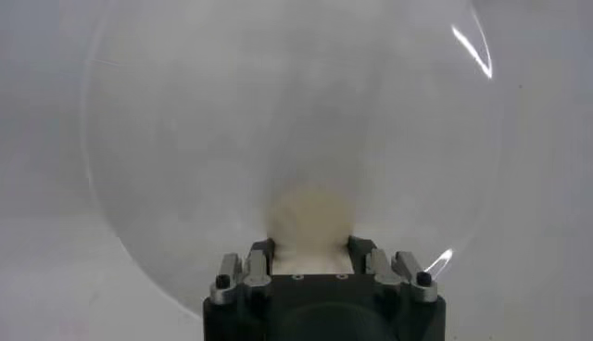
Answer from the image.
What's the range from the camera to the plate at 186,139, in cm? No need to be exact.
22 centimetres
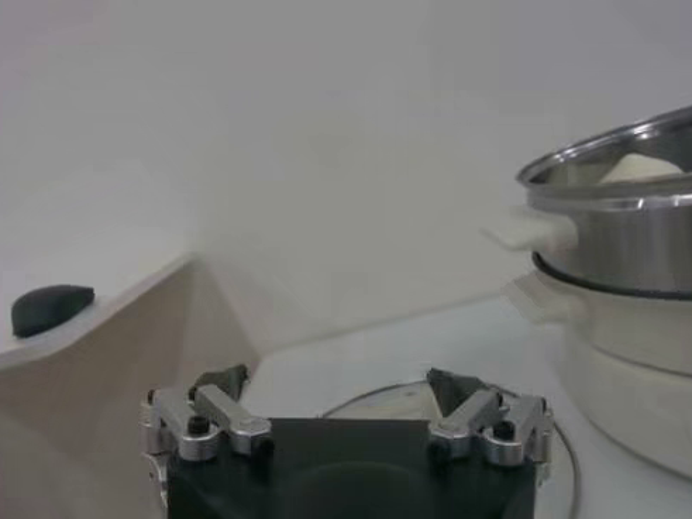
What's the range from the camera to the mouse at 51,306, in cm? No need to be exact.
50 centimetres
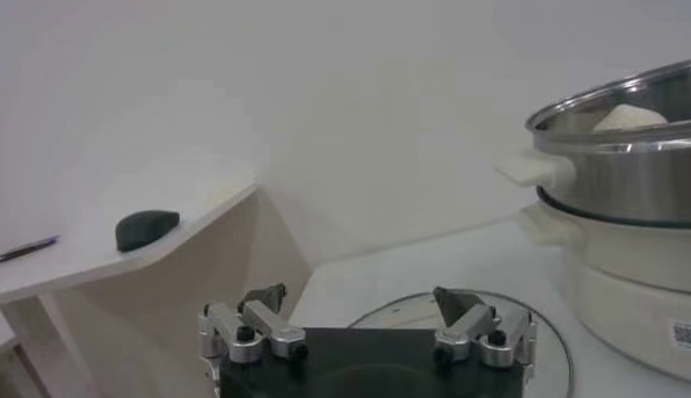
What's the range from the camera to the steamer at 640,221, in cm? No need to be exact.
29 centimetres
